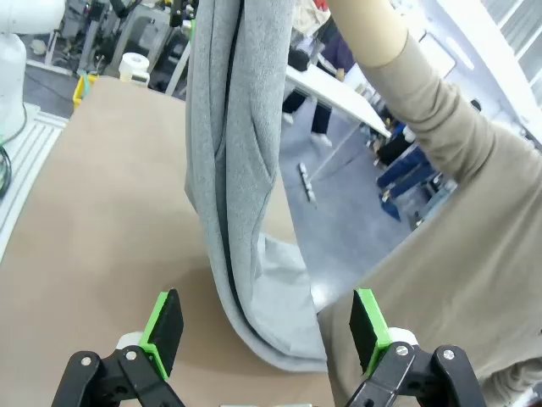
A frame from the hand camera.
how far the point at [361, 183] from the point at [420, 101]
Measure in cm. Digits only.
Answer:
303.6
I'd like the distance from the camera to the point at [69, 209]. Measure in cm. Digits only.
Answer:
45.7
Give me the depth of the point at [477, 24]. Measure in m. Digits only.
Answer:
3.157
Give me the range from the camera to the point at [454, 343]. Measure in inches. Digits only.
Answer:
16.5
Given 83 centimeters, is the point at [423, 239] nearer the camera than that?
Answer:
Yep
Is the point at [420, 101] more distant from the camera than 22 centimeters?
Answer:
Yep
